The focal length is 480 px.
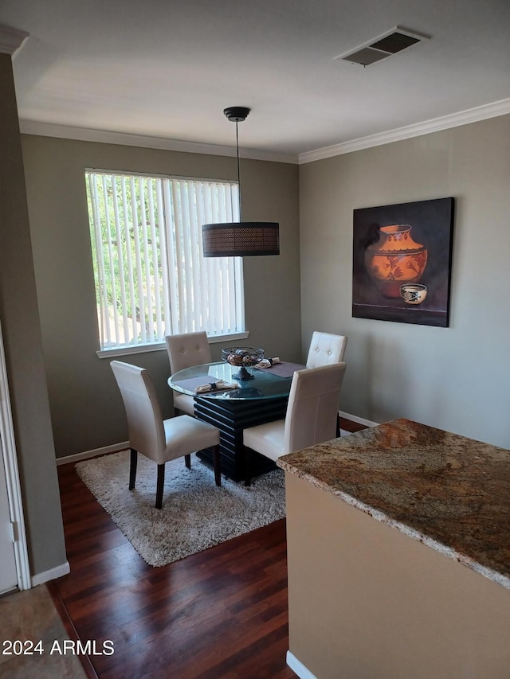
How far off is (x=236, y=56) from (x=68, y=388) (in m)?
2.73

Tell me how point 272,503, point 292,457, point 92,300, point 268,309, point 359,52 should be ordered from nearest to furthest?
point 292,457, point 359,52, point 272,503, point 92,300, point 268,309

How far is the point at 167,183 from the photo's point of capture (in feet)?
13.6

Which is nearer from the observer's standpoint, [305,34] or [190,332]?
[305,34]

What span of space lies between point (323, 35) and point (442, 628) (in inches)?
88.8

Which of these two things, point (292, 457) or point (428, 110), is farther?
point (428, 110)

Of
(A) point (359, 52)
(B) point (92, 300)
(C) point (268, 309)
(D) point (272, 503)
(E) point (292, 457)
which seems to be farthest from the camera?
(C) point (268, 309)

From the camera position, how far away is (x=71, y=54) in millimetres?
2242

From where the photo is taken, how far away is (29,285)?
226 centimetres

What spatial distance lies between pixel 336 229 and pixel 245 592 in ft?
10.9

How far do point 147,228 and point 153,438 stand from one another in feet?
6.21

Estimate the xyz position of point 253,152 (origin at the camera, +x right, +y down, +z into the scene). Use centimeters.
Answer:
(-1, -178, 457)

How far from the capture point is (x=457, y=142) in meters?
3.55

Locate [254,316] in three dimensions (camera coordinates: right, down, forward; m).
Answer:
(0.00, -0.23, 4.84)

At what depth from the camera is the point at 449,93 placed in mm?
2973

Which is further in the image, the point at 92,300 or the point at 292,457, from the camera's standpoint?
the point at 92,300

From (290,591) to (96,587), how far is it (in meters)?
1.14

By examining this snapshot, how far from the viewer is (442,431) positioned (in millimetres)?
1943

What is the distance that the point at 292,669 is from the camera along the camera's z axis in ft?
6.25

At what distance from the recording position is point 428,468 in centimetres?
163

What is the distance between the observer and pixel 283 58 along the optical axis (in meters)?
2.33

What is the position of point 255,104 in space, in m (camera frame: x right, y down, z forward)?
(0.00, -1.50, 3.08)

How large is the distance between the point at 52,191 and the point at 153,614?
2.97 m
